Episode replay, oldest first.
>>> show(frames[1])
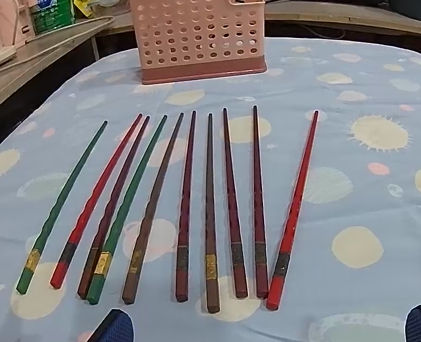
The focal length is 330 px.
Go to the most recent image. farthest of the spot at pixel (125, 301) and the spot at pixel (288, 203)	the spot at pixel (288, 203)
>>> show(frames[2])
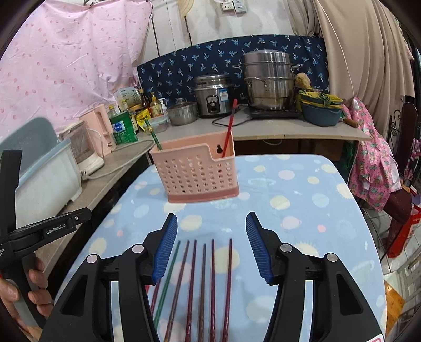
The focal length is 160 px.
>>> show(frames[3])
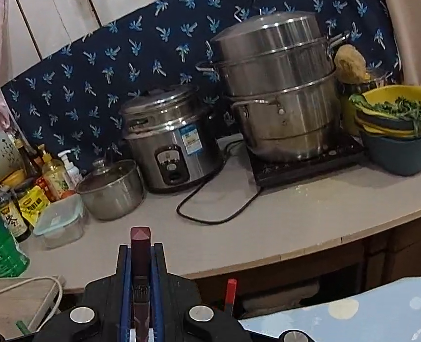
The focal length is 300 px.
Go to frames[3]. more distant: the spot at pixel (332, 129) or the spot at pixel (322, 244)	the spot at pixel (332, 129)
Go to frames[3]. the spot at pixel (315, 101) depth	630 mm
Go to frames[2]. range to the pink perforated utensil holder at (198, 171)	358 mm
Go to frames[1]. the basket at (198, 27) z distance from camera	444 mm
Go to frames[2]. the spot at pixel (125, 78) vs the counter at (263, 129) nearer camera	the counter at (263, 129)
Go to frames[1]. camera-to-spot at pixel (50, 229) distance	267 mm
